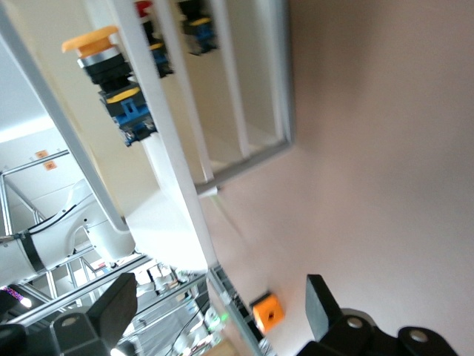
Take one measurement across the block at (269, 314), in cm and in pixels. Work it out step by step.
Actual span ≈ 9.5 cm
Opposite edges: (258, 298), (276, 324)
Span in pixels = sqrt((276 - 258)^2 + (324 - 298)^2) = 32 px
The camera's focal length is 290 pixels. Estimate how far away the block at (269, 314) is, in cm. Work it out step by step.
Distance from the camera = focal length * actual span / span in pixels = 290 * 9.5 / 32 = 86.1 cm
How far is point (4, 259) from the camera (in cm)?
59.6
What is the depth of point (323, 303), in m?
0.119
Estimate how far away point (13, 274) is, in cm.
60.8
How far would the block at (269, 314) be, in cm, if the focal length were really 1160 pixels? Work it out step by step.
Distance from the camera = focal length * actual span / span in pixels = 1160 * 9.5 / 32 = 344.4 cm
